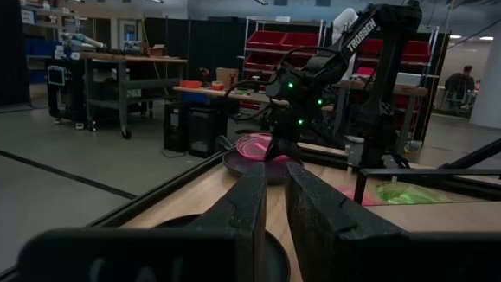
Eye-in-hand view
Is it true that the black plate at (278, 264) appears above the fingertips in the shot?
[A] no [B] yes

[A]

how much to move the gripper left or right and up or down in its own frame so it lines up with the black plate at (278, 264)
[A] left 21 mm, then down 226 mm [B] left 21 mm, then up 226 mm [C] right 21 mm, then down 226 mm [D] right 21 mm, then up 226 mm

[C]

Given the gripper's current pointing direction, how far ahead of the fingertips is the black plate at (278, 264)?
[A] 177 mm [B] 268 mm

[A]

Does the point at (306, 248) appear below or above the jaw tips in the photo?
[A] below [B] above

[A]

